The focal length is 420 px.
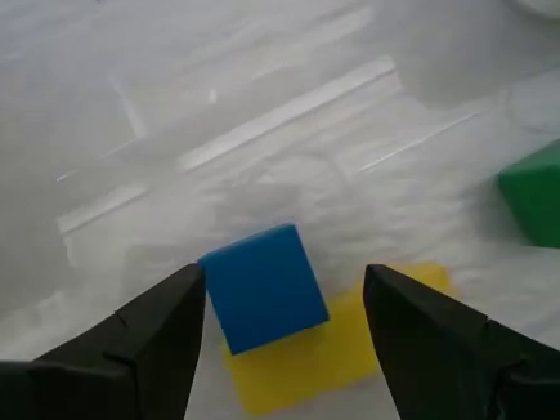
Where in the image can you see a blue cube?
(263, 287)

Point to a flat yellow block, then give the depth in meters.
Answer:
(327, 352), 0.136 meters

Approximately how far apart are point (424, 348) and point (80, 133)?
13.2 cm

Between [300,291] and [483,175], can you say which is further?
[483,175]

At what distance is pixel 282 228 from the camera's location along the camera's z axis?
0.12m

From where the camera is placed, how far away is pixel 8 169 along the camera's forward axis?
5.68 inches

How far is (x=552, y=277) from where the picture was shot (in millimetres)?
158

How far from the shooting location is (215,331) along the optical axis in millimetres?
149

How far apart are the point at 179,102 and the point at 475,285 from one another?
4.94 inches

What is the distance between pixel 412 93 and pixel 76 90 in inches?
4.84

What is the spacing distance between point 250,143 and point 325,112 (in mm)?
29

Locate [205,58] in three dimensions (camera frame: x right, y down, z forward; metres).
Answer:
(-0.028, -0.055, 0.151)

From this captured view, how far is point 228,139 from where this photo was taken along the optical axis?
15.1cm

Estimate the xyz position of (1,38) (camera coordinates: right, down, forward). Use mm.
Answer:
(-104, -65, 145)

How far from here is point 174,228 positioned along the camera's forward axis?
0.15 m

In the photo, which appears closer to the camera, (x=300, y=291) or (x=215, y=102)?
(x=300, y=291)

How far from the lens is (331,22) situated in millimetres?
155

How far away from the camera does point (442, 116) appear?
15.7 centimetres

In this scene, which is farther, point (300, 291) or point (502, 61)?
point (502, 61)
